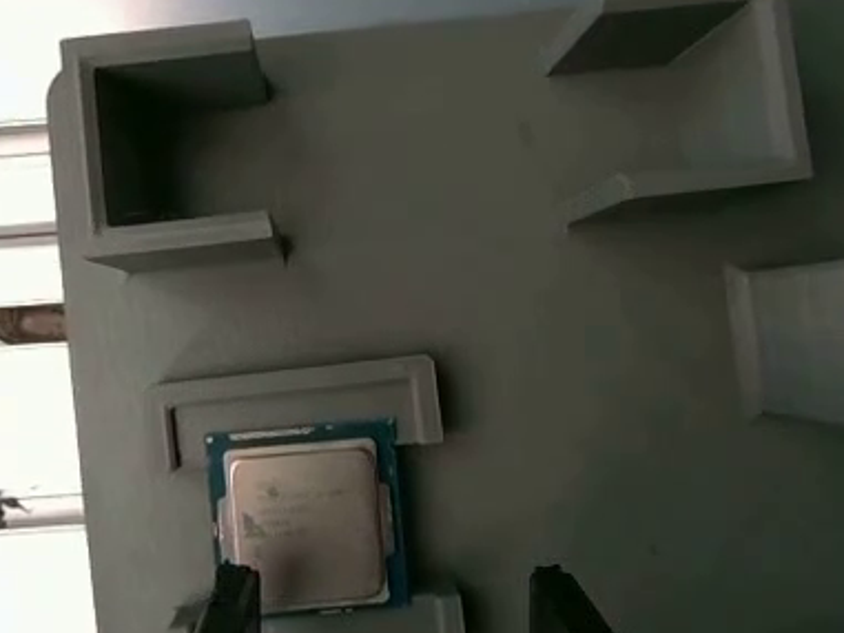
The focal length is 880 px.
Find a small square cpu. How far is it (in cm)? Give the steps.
Pixel: (304, 499)
Opposite edges: (213, 527), (398, 511)
Apparent span = sqrt((398 - 213)^2 + (527 - 511)^2) = 186 px
Actual span ≈ 3.6 cm
Distance = focal length * actual span / apparent span = 880 * 3.6 / 186 = 17.0 cm
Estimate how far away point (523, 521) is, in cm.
18.4
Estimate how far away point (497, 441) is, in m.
0.185
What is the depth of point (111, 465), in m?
0.183
